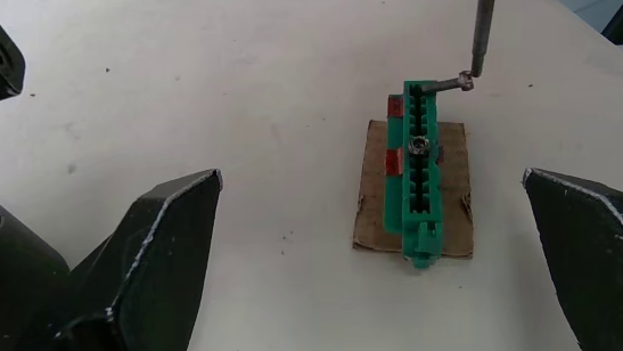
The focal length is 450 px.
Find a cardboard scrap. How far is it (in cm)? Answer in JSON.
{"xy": [370, 236], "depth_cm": 10.6}
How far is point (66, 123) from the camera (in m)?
0.14
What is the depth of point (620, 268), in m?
0.07
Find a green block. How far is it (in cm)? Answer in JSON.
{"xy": [414, 205], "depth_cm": 10.0}
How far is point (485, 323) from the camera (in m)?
0.09
